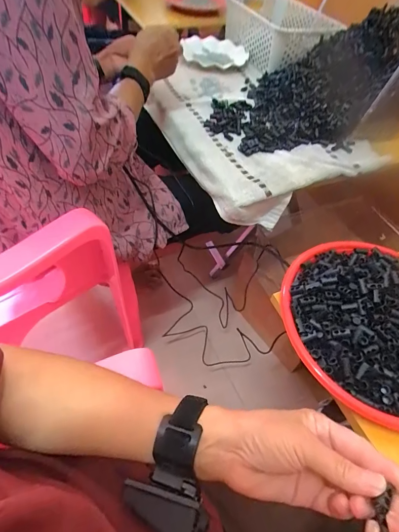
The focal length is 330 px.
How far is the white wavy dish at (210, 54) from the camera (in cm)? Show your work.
Edges: (182, 49), (249, 56)
Real size ≈ 17.3 cm
Apparent size = √((249 - 182)² + (56 - 49)²) = 67 px
Depth = focal length · real size / apparent size = 330 · 17.3 / 67 = 85.2 cm
